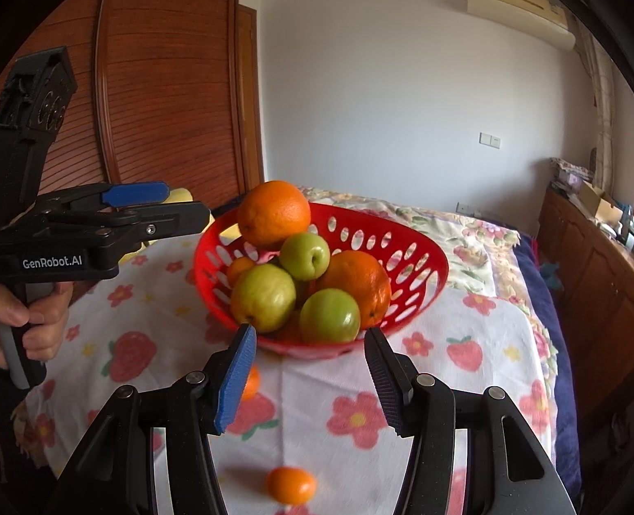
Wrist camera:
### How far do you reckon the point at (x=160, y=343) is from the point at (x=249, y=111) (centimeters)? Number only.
216.9

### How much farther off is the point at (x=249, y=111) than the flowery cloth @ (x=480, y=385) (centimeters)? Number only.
168.1

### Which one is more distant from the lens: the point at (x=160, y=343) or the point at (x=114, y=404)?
point at (x=160, y=343)

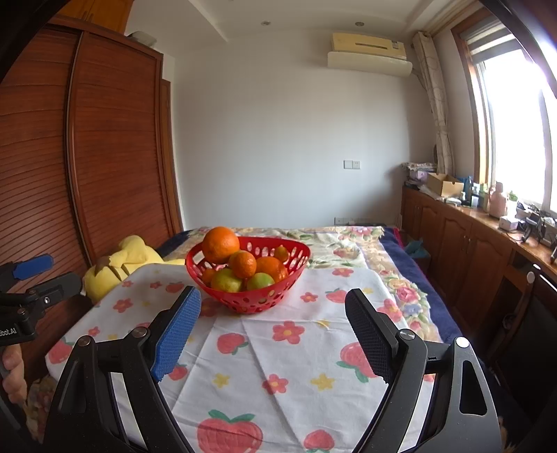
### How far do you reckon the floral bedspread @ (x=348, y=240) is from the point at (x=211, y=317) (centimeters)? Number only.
111.2

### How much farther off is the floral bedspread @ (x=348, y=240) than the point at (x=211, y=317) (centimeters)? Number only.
93.0

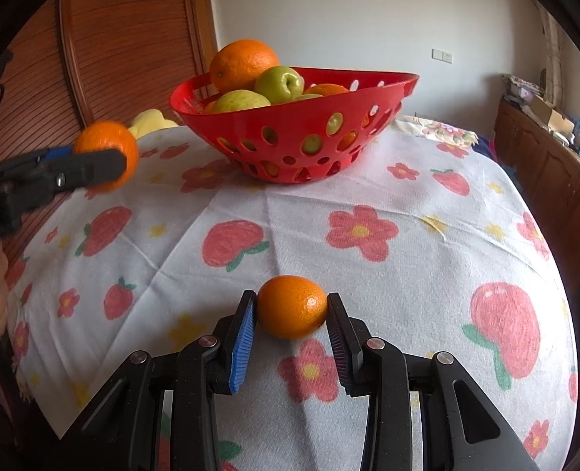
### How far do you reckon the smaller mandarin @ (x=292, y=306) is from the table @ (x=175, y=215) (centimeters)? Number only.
15.6

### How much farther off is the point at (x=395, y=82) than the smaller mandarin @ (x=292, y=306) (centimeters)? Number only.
9.6

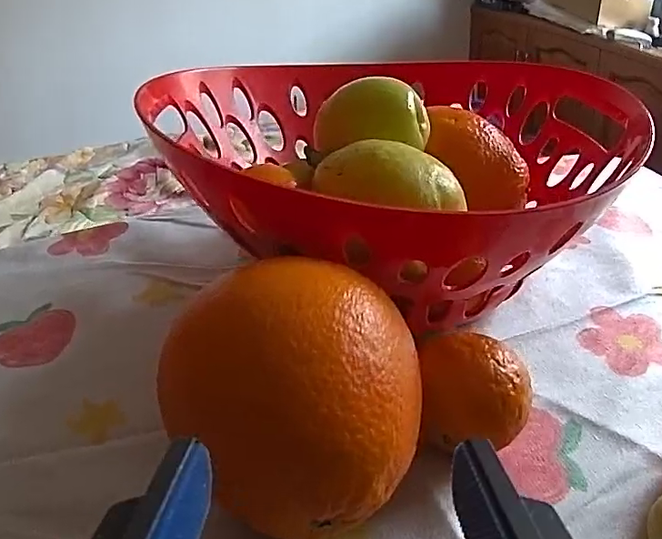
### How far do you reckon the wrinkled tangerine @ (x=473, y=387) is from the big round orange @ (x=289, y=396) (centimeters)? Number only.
6.9

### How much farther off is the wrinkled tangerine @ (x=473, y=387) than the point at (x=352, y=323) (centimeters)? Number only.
2.7

